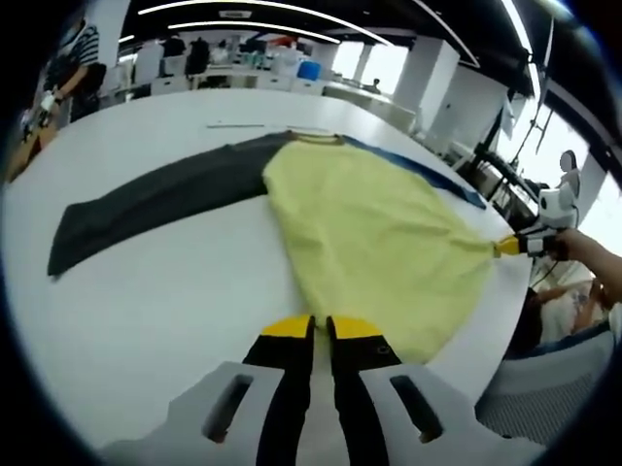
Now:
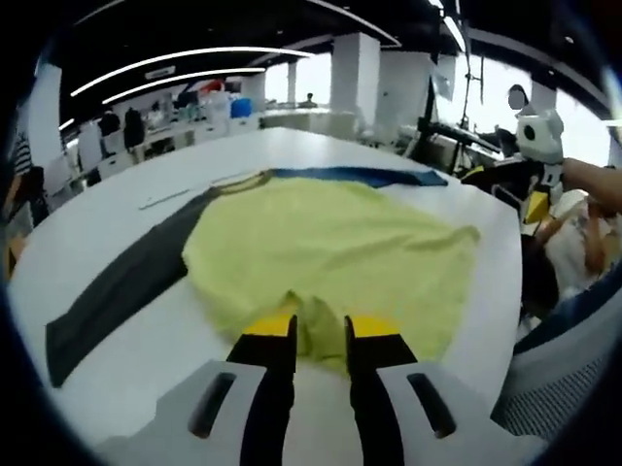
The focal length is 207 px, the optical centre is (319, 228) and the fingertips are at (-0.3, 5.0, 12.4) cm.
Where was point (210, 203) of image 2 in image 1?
[288, 143]
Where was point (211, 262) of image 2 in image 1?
[291, 191]
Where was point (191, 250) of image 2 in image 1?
[273, 175]
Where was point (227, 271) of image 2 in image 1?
[309, 203]
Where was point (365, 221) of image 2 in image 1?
[421, 208]
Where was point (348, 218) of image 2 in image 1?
[410, 200]
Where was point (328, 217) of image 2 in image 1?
[395, 193]
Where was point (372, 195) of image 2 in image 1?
[429, 191]
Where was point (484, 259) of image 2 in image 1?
[497, 274]
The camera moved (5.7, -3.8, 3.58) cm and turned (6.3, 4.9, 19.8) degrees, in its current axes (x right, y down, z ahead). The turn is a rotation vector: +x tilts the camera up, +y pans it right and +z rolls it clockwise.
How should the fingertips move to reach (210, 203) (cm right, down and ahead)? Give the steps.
In image 1: (288, 143)
Lens distortion: too large to triangulate
Depth by eye ~ 30.3 cm
Right of the camera ~ -17.9 cm
Down from the camera ~ -4.1 cm
Offset = (right, down, depth) - fingertips = (-17.9, -4.1, 30.3) - (-0.3, 5.0, 12.4) = (-17.6, -9.1, 17.9) cm
If I closed now, would that point be between the fingertips? no
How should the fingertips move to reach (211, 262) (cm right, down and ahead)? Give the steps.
In image 1: (291, 191)
Lens distortion: too large to triangulate
Depth by eye ~ 19.7 cm
Right of the camera ~ -11.6 cm
Down from the camera ~ 3.7 cm
Offset = (right, down, depth) - fingertips = (-11.6, 3.7, 19.7) - (-0.3, 5.0, 12.4) = (-11.3, -1.3, 7.3) cm
If I closed now, would that point be between the fingertips? no
